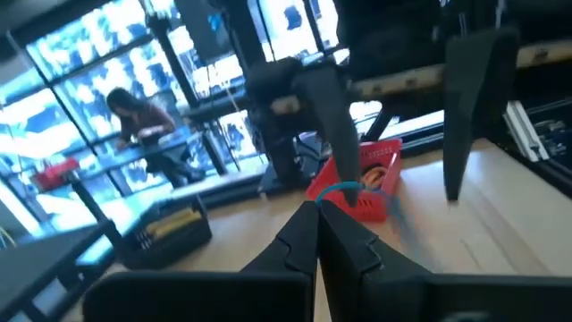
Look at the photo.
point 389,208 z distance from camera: 407 mm
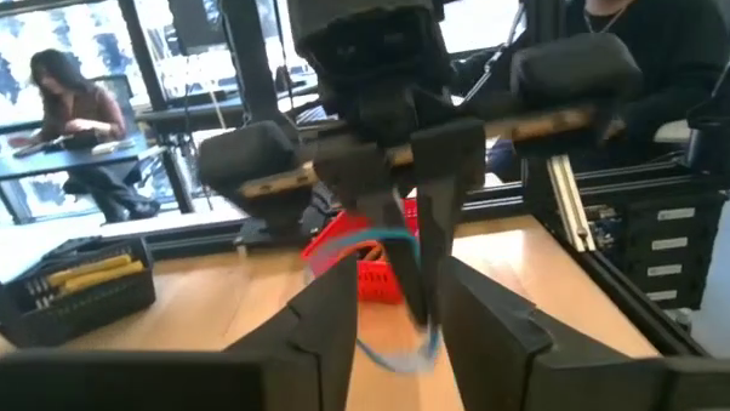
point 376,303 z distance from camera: 407 mm
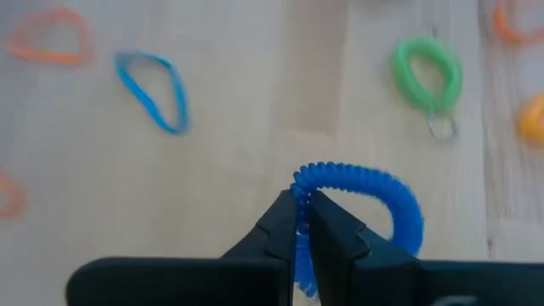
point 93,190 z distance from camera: 184 mm
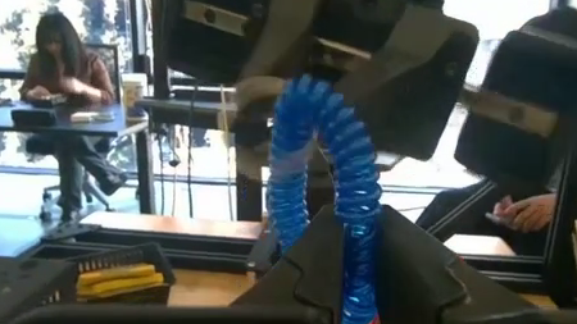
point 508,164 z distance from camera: 167 mm
